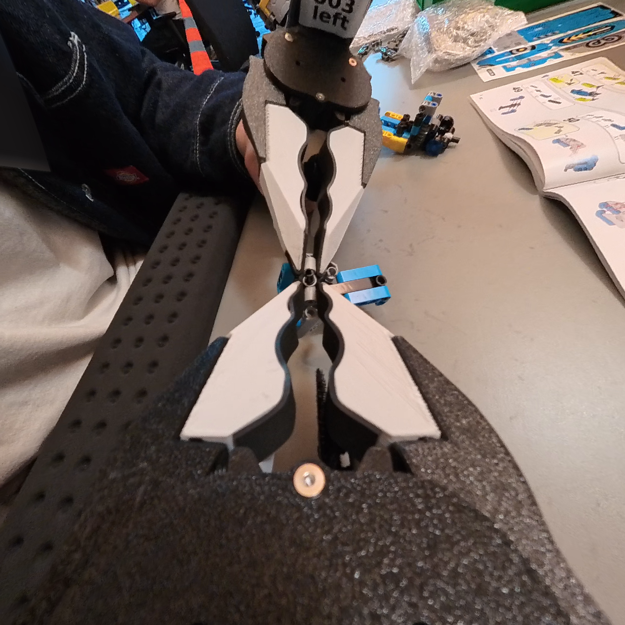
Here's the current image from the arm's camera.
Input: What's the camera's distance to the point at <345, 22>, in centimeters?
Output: 16.4 centimeters
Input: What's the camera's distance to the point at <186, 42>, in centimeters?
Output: 232.5 centimeters
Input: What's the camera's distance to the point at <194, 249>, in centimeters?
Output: 25.9 centimeters
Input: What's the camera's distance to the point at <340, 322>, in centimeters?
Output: 10.2 centimeters
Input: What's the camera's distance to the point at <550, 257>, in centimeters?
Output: 18.3 centimeters
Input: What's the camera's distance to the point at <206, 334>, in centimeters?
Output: 22.1 centimeters
